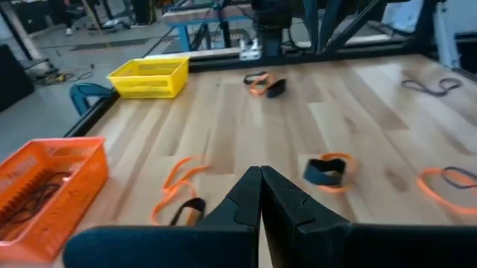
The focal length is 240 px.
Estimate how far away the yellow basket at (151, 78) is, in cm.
50.2
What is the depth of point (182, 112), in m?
0.47
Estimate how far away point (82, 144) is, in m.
0.32
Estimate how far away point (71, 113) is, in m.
2.46
